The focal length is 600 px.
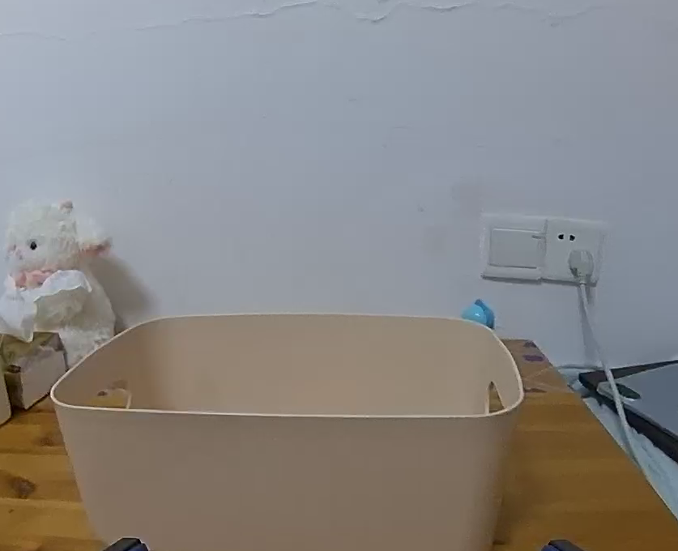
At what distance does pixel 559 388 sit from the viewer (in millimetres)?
650

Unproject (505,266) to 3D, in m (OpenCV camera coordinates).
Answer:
(0.226, -0.016, 0.812)

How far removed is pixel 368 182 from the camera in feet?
2.611

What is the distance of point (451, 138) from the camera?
78.2 centimetres

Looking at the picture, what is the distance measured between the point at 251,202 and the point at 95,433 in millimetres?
516

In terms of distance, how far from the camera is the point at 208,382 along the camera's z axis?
51.6 centimetres

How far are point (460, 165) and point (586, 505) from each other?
49.5cm

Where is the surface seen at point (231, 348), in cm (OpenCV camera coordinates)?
(-9.2, 6.1, 51.2)

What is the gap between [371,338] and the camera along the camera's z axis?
50.1 centimetres

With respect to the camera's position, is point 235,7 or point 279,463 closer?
point 279,463

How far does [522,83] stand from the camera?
764 millimetres

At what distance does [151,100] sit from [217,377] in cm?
44.1

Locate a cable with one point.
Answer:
[580,258]

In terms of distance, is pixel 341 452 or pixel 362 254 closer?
pixel 341 452

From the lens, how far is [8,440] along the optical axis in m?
0.534

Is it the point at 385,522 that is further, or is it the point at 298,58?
the point at 298,58

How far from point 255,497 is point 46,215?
0.549 metres

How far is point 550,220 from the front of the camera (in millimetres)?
798
